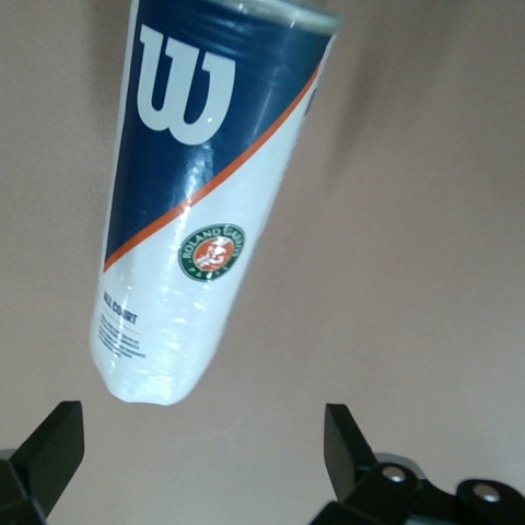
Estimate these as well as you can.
how much left or right till im lined up with the can located at column 220, row 76
Report lengths in inches.
right by 0.3in
